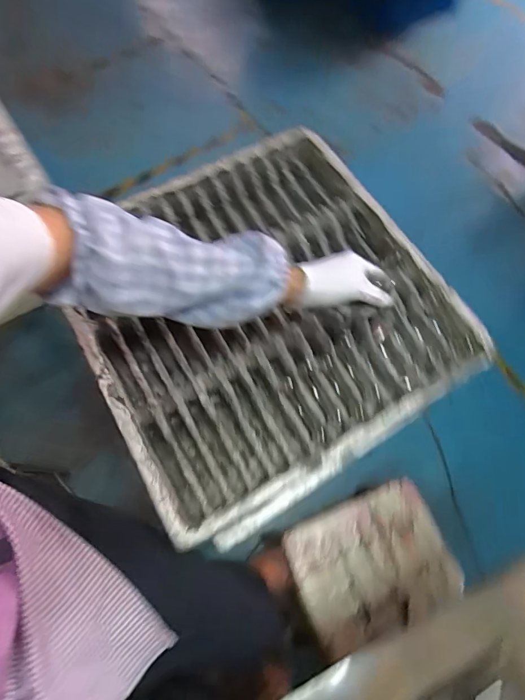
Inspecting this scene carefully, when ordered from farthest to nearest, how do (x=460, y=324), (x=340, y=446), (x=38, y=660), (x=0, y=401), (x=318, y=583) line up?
1. (x=0, y=401)
2. (x=318, y=583)
3. (x=460, y=324)
4. (x=340, y=446)
5. (x=38, y=660)

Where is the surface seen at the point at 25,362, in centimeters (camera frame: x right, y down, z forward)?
(-67.9, 3.5, 124.3)

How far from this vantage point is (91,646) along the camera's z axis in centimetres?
46.8

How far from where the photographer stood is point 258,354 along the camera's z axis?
63.8cm

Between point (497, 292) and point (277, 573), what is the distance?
5.505ft

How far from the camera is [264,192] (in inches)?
32.37

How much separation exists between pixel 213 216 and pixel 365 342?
372 mm

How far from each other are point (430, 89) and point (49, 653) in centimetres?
238.8

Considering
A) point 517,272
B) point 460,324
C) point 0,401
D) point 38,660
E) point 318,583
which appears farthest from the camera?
point 517,272

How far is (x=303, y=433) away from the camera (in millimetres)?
630

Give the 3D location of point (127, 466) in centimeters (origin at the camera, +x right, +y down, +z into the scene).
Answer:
(-37.5, 32.3, 121.2)

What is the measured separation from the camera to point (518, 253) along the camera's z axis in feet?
6.298

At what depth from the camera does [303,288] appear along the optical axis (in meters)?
0.467

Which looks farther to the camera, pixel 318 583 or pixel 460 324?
pixel 318 583

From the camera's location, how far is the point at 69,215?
0.402 meters

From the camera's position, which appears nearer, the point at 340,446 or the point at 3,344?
the point at 340,446

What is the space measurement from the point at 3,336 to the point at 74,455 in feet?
1.317

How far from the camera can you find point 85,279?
1.380ft

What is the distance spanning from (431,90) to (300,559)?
2118mm

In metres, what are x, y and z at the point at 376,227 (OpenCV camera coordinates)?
(0.203, -0.218, 0.774)

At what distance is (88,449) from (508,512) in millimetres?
1197

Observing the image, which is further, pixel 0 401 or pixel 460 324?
pixel 0 401

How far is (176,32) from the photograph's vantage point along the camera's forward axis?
194.5cm
